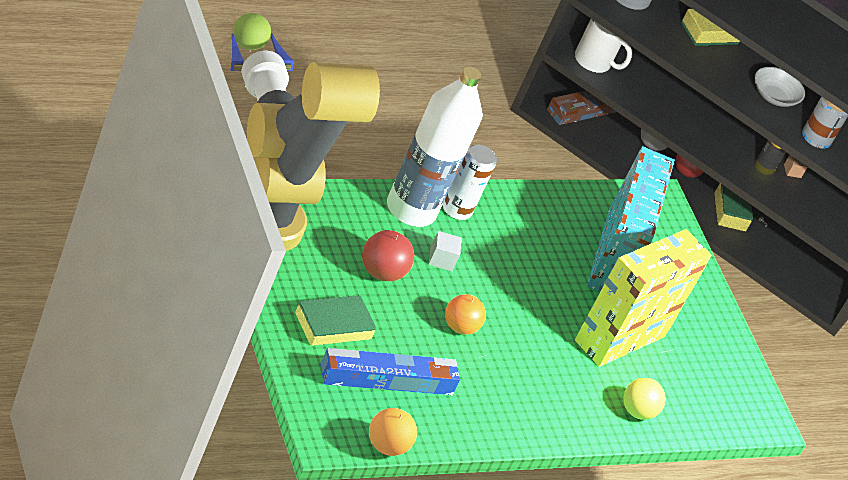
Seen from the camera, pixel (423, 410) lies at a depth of 403 cm.
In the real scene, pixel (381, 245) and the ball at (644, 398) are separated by 48 cm, point to point.
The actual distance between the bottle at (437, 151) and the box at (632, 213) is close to 34 cm.
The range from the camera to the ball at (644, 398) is 412 cm.
